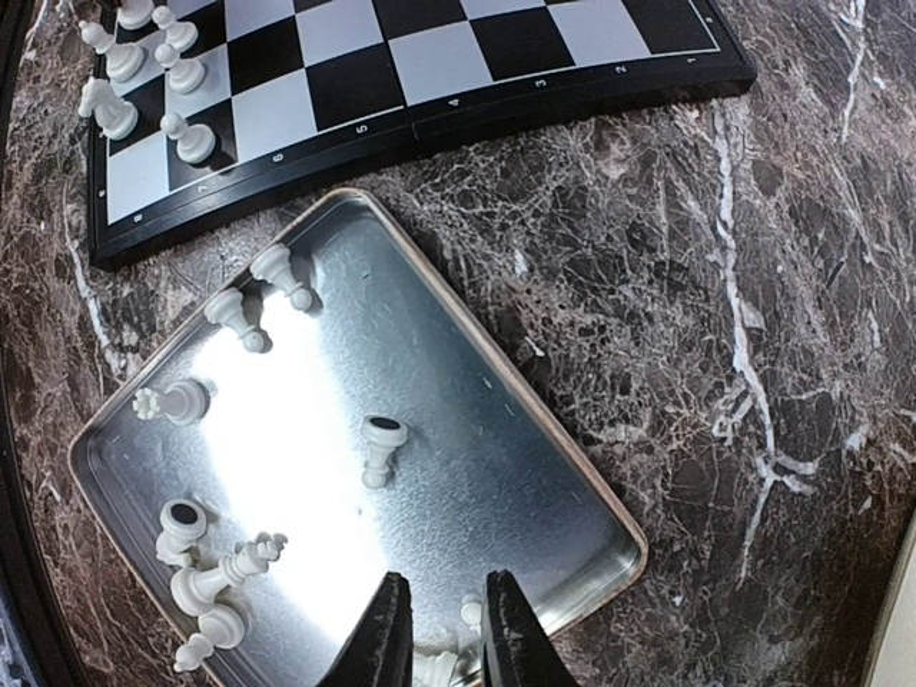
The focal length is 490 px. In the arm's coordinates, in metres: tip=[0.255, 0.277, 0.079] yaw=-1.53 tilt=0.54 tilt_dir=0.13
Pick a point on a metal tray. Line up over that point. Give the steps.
Metal tray: pixel (494, 490)
Going straight down, the gripper lands at: (458, 515)
Offset right in the picture ≈ 0.012 m
Offset up in the picture ≈ 0.010 m
Picture right, in the arm's axes = (cos(yaw), sin(yaw)) = (cos(-1.53), sin(-1.53)) = (0.041, -0.999)
Picture up, in the arm's axes = (-sin(yaw), cos(yaw)) = (0.999, 0.041)
Move = offset right × picture right + offset up × picture up = 0.012 × (0.041, -0.999) + 0.010 × (0.999, 0.041) = (0.010, -0.012) m
Target = tip + move = (0.255, 0.277) + (0.010, -0.012) = (0.265, 0.265) m
Length of the move = √(0.010² + (-0.012)²) = 0.016 m
Lined up already (within 0.02 m)? 0.016 < 0.02, so yes
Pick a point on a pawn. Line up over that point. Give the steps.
Pawn: pixel (186, 72)
Going straight down, the gripper lands at: (458, 515)
Offset right in the picture ≈ -0.106 m
Offset up in the picture ≈ 0.168 m
Picture right, in the arm's axes = (cos(yaw), sin(yaw)) = (cos(-1.53), sin(-1.53)) = (0.041, -0.999)
Picture up, in the arm's axes = (-sin(yaw), cos(yaw)) = (0.999, 0.041)
Move = offset right × picture right + offset up × picture up = -0.106 × (0.041, -0.999) + 0.168 × (0.999, 0.041) = (0.163, 0.113) m
Target = tip + move = (0.255, 0.277) + (0.163, 0.113) = (0.418, 0.390) m
Length of the move = √(0.163² + 0.113²) = 0.198 m
Lined up already (within 0.02 m)? 0.198 ≥ 0.02, so no
